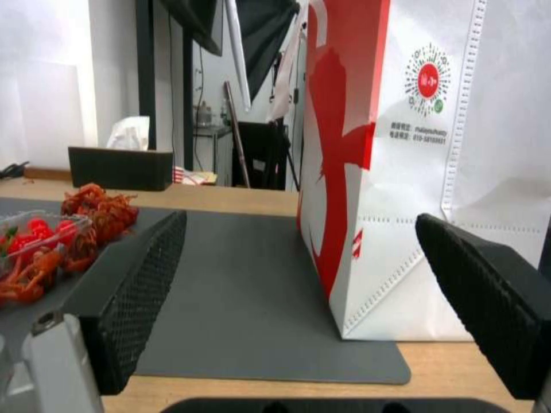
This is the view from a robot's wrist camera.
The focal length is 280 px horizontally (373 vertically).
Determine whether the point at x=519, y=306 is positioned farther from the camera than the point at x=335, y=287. No.
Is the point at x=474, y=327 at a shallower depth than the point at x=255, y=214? Yes.
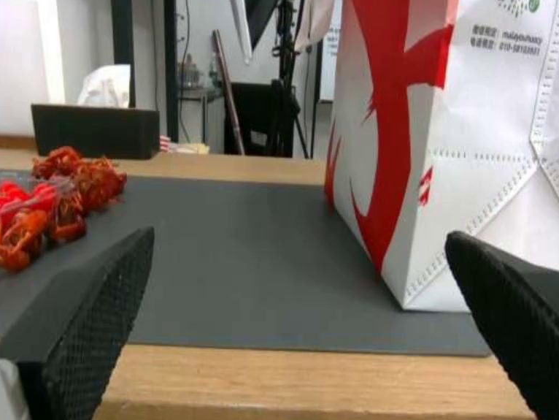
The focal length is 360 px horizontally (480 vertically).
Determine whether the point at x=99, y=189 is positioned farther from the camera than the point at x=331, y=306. Yes.
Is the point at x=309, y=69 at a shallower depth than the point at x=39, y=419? No.
